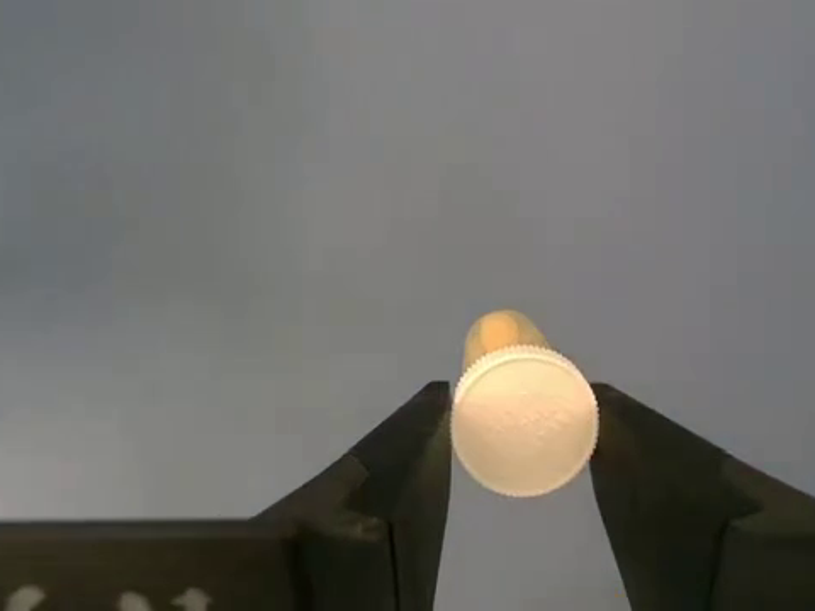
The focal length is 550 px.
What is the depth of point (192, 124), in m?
0.259
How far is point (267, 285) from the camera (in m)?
0.278
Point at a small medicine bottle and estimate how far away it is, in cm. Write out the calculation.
Pixel: (518, 416)
Edges: (462, 462), (566, 358)
Size in pixels = sqrt((566 - 462)^2 + (462 - 358)^2) = 147 px
Physical size: about 2.6 cm
Depth = focal length * physical size / size in pixels = 550 * 2.6 / 147 = 9.7 cm
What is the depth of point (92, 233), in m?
0.272
